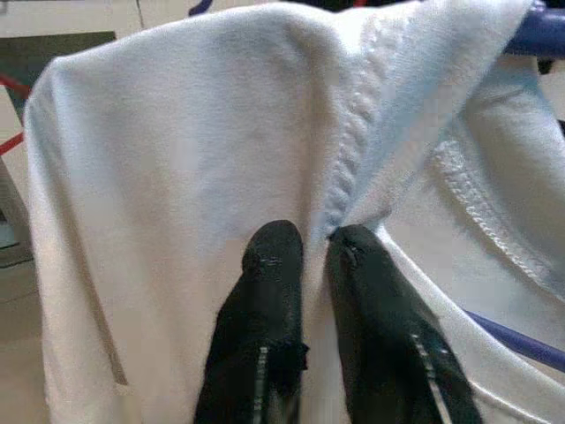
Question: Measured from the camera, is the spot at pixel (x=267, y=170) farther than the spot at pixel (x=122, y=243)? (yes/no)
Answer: no

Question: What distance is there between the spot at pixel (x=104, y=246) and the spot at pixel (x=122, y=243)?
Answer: 8 millimetres

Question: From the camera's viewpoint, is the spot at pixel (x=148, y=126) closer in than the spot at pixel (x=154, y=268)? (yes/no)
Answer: yes

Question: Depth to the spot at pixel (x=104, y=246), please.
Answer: 134 millimetres

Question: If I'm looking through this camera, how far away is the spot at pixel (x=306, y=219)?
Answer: 101 millimetres

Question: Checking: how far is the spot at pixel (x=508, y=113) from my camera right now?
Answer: 96 millimetres

